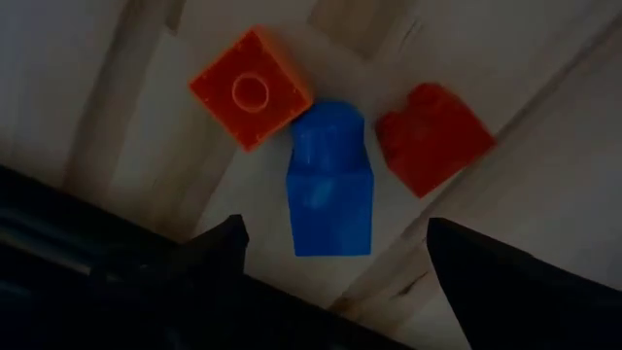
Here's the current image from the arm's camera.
If a hand at the photo's centre retreats from the red block seen at [434, 137], does it go left or right? Return JSON.
Answer:
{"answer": "left"}
Which should a helper touch first if told to work through the objects from right to left in this photo, the red block seen at [434, 137] or the blue block seen at [328, 173]? Return JSON.
Answer:
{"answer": "the red block"}
